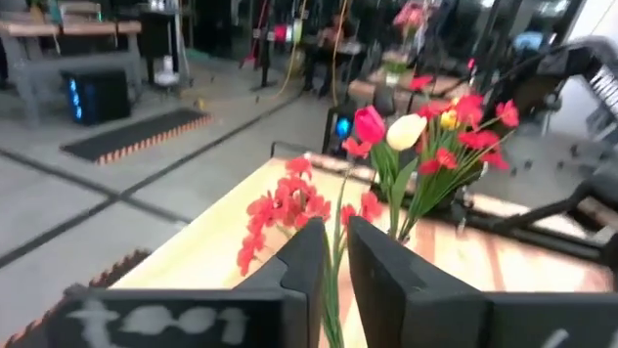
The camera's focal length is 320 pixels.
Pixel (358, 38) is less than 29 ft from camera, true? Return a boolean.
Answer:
true
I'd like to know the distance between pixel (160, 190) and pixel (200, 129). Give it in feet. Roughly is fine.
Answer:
4
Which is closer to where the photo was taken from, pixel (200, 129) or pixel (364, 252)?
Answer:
pixel (364, 252)
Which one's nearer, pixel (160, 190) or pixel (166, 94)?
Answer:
pixel (160, 190)
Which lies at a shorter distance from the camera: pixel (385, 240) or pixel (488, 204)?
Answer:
pixel (385, 240)
